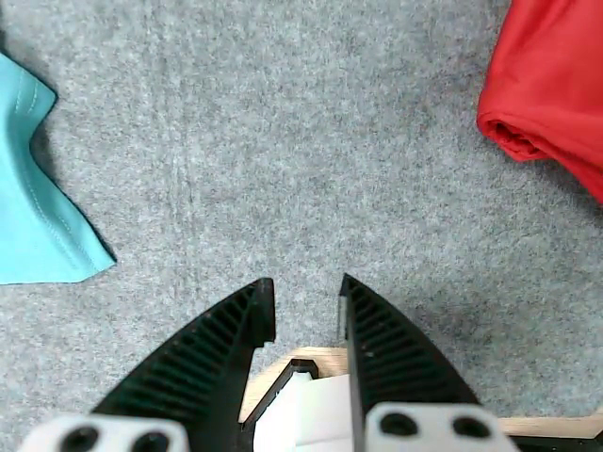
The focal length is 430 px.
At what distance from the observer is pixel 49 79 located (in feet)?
0.705

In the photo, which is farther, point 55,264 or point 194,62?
point 55,264

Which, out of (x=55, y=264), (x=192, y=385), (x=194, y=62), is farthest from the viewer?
(x=55, y=264)

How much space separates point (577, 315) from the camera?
0.247 meters

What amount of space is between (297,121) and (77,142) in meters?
0.115

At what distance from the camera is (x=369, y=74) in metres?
0.210

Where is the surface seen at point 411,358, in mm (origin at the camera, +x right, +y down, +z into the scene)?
(26, 30, 93)

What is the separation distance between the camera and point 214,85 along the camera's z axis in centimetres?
21.3

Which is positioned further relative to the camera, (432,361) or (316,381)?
(316,381)

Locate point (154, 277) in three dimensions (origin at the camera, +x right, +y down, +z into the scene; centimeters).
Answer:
(-7.9, 3.3, 24.9)

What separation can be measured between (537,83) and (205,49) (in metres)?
0.149

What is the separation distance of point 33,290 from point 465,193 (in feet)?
0.821

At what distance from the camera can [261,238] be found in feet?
0.780

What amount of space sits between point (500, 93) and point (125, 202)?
19.2 cm

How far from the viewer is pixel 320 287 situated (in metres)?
0.246

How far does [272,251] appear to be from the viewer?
240 mm

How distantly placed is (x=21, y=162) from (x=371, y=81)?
0.591 ft

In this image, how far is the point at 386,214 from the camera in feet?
0.758

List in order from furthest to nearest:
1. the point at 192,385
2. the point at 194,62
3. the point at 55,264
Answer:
the point at 55,264, the point at 194,62, the point at 192,385

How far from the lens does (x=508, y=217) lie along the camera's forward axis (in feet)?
0.758

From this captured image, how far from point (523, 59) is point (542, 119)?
27mm

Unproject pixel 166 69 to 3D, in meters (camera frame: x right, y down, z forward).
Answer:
(-0.061, -0.074, 0.211)

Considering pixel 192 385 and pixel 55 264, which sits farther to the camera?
pixel 55 264
